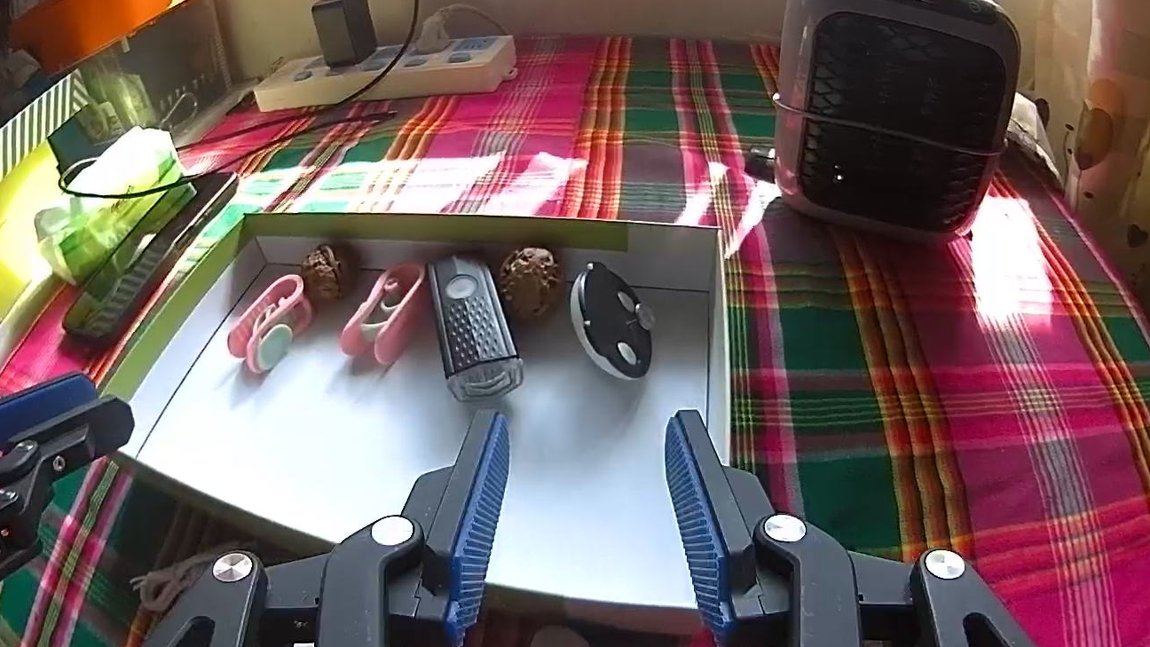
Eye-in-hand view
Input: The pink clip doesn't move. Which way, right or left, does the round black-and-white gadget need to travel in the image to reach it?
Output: Left
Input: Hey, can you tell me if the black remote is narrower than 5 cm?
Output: Yep
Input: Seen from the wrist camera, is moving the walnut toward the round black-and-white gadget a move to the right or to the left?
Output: Right
